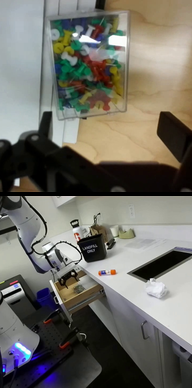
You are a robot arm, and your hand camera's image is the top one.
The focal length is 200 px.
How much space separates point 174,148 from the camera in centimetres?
14.6

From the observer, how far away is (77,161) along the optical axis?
0.088 metres

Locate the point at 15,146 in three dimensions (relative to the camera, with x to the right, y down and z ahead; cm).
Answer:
(-4.7, 3.0, 10.9)

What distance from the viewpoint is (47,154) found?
0.298 feet

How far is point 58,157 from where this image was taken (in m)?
0.089

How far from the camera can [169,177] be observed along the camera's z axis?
0.092m

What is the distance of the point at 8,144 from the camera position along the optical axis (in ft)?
0.333

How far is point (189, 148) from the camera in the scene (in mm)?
106

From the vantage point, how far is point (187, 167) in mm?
90

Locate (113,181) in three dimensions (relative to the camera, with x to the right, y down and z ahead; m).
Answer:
(0.006, 0.032, 0.075)

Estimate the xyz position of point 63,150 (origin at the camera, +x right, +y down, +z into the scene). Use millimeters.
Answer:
(-16, 27, 96)

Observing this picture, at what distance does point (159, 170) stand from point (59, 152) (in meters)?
0.048

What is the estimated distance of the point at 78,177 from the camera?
0.258 feet
